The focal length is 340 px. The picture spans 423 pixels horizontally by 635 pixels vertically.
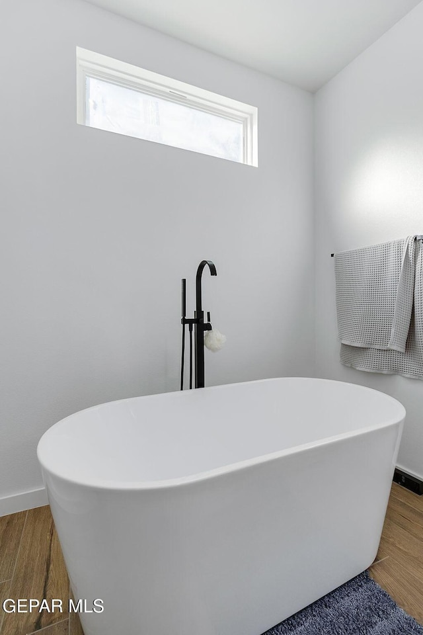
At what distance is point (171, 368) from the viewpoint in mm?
2100

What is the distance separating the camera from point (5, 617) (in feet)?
3.71

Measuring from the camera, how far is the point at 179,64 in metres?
2.13

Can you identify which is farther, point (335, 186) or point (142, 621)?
point (335, 186)

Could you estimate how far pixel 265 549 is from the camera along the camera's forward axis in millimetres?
1016

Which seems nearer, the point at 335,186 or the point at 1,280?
the point at 1,280

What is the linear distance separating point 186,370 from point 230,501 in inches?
47.9

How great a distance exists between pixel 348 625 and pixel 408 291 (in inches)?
61.9

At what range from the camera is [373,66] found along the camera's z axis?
7.20 ft

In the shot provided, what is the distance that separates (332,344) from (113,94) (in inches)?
87.7

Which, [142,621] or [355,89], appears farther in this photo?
[355,89]

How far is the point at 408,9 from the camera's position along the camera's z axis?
6.39ft

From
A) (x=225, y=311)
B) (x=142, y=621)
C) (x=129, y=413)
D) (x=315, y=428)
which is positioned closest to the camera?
(x=142, y=621)

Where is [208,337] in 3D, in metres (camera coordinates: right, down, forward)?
(-0.02, 0.11, 1.83)

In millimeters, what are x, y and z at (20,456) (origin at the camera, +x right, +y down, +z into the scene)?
(-977, 710, 1738)

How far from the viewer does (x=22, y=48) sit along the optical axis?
1.71 m

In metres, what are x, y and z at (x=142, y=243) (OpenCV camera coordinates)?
(-0.41, -0.44, 2.00)

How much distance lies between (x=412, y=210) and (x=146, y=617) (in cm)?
223

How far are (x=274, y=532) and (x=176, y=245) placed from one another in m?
1.59

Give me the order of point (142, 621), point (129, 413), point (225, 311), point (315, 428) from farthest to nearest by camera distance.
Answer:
point (225, 311) → point (315, 428) → point (129, 413) → point (142, 621)

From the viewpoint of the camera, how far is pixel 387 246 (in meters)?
2.06

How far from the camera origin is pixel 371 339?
2.15 meters

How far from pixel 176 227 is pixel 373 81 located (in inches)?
63.0
